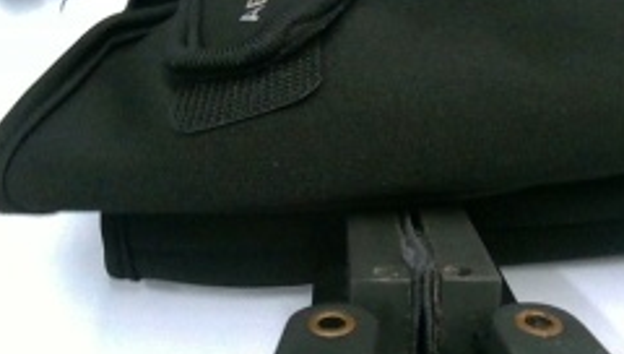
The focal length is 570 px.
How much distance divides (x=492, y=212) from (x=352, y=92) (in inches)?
1.37

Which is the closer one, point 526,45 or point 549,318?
point 549,318

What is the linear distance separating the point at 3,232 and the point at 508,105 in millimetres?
115

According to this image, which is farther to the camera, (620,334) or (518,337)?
(620,334)

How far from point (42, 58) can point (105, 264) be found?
87mm

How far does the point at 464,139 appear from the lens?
87 mm

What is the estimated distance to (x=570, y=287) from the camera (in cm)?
10.6

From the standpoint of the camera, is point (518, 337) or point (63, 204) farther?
point (63, 204)

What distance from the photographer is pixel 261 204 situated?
0.296ft

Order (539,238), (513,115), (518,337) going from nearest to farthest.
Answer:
1. (518,337)
2. (513,115)
3. (539,238)

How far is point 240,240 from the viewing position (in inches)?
4.20

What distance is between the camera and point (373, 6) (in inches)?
4.00

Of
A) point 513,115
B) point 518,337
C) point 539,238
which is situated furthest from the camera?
point 539,238

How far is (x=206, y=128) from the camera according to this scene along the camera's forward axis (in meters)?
0.091

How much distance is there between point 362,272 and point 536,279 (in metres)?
0.050

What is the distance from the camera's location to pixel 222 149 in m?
0.090

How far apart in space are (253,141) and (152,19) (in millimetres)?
45

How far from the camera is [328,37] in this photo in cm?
9.7

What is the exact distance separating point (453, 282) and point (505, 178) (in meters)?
0.025

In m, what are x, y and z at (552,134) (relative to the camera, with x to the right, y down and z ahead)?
(0.038, -0.007, 0.087)

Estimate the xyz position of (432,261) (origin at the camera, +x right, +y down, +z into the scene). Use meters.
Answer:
(0.017, 0.012, 0.078)

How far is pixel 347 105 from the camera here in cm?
9.0

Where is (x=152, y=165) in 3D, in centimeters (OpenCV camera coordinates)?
(-2.5, -0.2, 9.1)
